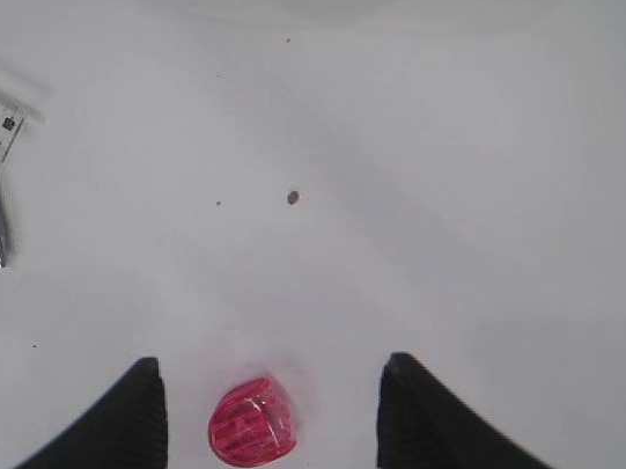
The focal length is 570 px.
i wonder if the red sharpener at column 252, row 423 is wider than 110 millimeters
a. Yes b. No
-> b
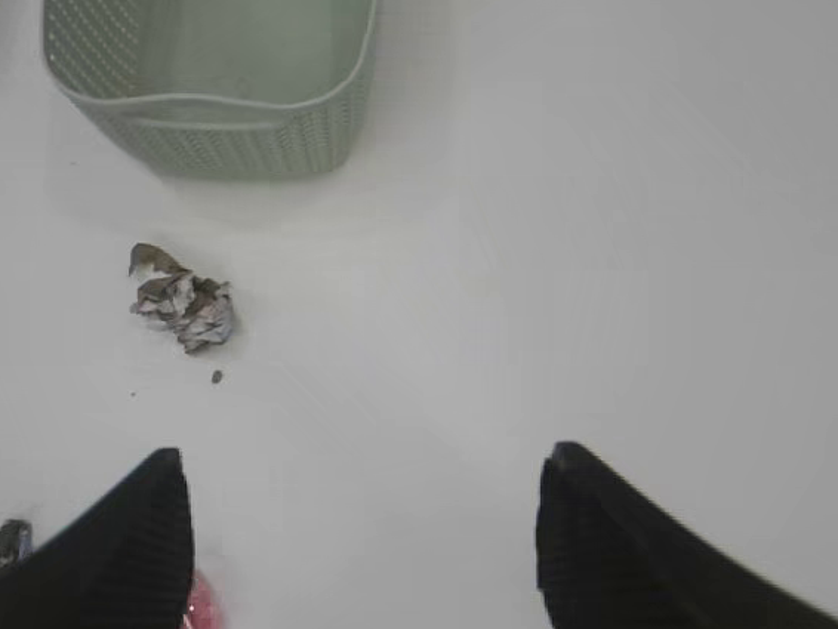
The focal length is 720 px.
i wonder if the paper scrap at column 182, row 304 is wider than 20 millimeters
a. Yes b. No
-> a
